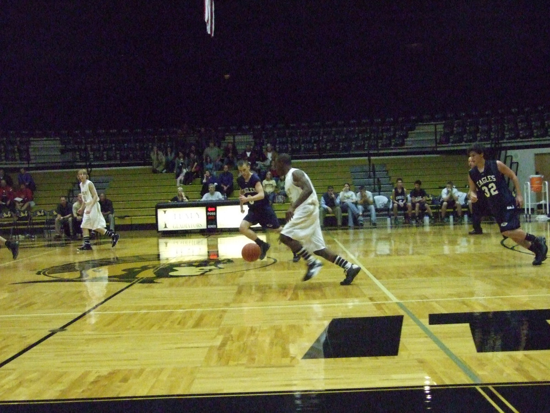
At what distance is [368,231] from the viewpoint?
539 inches

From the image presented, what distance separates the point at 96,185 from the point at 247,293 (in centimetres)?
1610

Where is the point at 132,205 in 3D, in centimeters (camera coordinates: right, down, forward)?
(-490, -2, 1867)

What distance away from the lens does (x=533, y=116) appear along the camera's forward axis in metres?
20.2

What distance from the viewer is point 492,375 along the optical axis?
2.67 metres

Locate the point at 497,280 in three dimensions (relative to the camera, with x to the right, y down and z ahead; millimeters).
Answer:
(2275, 752, 5566)

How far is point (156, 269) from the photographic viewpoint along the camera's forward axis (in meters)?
7.58

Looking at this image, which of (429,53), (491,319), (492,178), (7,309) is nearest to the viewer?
(491,319)

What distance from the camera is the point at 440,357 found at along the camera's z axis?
118 inches

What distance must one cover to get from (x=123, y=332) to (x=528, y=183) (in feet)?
49.1

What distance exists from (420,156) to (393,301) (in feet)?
56.7

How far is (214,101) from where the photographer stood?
919 inches

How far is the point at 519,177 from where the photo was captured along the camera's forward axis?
19.5 metres

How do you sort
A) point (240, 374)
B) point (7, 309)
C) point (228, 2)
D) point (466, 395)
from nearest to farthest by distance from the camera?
point (466, 395) < point (240, 374) < point (7, 309) < point (228, 2)

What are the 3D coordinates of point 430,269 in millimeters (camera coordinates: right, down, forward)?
(1859, 755, 6523)

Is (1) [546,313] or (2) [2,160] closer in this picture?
(1) [546,313]

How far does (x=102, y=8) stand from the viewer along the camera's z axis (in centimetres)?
1566

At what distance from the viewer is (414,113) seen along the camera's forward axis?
22781 mm

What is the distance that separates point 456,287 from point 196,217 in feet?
35.3

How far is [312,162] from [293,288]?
15.6m

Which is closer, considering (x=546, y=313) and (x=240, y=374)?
(x=240, y=374)

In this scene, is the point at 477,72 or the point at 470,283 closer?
the point at 470,283

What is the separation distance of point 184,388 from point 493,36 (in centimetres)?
1924
